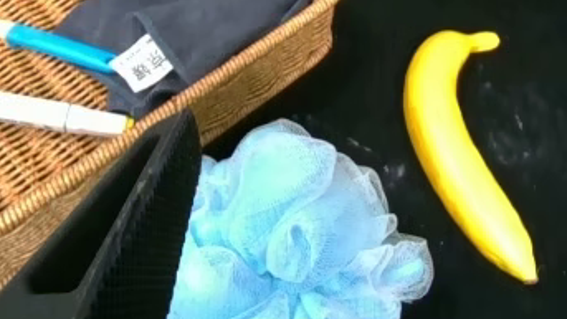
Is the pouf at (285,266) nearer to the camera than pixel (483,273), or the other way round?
the pouf at (285,266)
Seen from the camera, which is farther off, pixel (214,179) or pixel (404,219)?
pixel (404,219)
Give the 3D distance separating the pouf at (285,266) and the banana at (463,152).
0.159 m
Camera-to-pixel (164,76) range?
0.331 m
